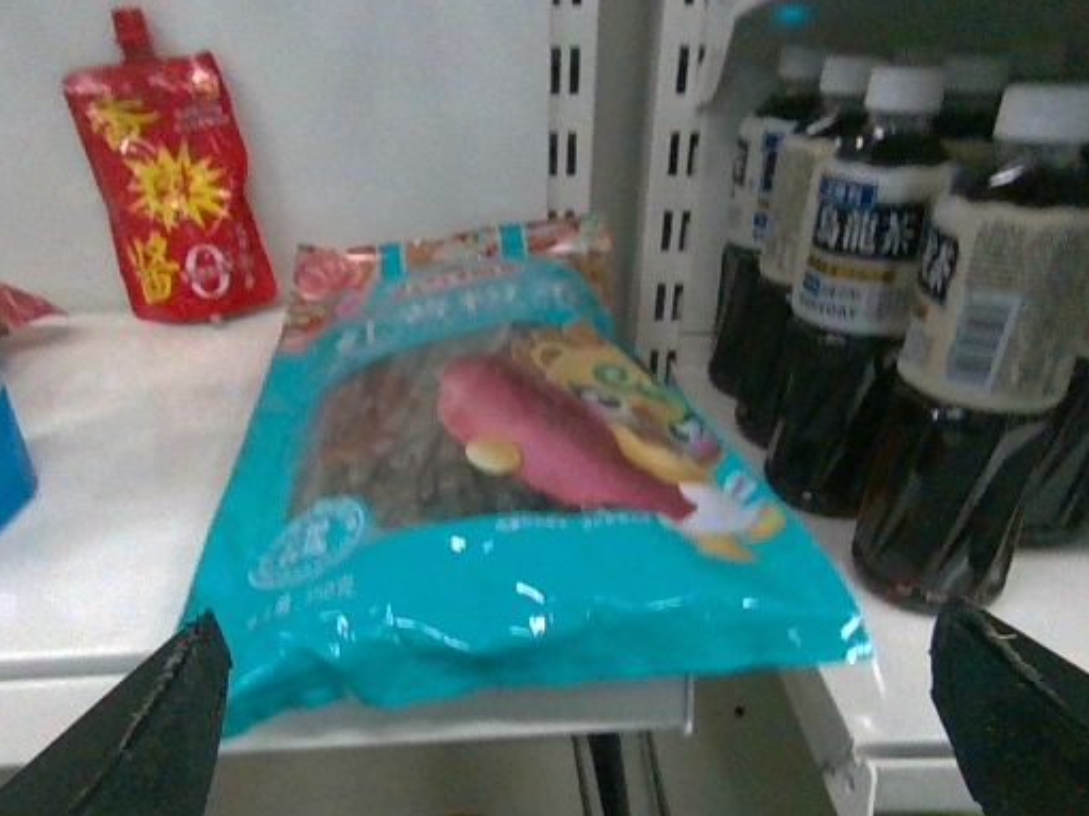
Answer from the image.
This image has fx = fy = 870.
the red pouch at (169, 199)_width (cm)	9.1
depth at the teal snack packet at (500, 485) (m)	0.291
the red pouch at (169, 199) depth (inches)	20.4
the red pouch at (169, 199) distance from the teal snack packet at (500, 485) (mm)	344
